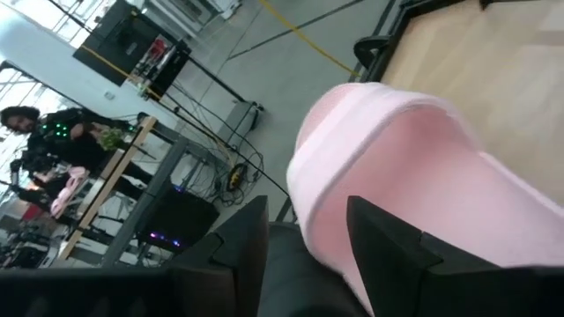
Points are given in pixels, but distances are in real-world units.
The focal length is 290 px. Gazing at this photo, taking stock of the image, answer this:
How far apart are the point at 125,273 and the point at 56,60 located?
4.185 m

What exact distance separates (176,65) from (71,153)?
1143 millimetres

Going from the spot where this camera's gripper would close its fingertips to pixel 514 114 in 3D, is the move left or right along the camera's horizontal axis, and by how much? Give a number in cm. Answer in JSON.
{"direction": "right", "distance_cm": 23.3}

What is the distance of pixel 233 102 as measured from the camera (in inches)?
130.67

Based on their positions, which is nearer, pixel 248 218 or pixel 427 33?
pixel 248 218

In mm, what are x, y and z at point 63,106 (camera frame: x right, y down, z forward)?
(-2048, -503, 2620)

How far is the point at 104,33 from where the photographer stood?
2107mm

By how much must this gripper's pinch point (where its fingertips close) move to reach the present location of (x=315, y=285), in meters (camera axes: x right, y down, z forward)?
(0.004, 0.038, 0.020)

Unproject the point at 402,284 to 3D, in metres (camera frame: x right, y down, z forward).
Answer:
(0.028, 0.030, 0.068)

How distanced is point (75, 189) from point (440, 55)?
256.4cm

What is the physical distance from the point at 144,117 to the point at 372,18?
2.092 m

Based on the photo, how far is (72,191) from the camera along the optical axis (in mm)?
2159

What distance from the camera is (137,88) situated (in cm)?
230.1

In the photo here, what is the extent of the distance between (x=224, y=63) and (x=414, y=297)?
5.314 m

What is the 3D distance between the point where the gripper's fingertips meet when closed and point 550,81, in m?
0.334

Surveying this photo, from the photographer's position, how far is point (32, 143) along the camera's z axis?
2.233 m

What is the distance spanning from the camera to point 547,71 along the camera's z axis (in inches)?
11.65

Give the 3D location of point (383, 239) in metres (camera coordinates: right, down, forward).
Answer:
(0.027, 0.021, 0.076)

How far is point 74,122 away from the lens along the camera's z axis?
7.631 feet

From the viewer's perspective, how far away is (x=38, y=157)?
89.57 inches

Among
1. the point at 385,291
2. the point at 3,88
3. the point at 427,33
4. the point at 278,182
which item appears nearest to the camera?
the point at 385,291

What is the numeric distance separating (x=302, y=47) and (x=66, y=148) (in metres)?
2.342

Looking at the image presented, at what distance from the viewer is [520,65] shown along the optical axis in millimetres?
320

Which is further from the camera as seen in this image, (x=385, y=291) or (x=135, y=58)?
(x=135, y=58)

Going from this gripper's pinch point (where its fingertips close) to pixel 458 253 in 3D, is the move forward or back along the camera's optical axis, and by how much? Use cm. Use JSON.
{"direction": "back", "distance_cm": 4.6}

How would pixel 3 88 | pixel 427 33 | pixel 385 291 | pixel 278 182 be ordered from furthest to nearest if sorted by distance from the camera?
pixel 3 88 → pixel 278 182 → pixel 427 33 → pixel 385 291

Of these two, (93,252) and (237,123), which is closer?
(93,252)
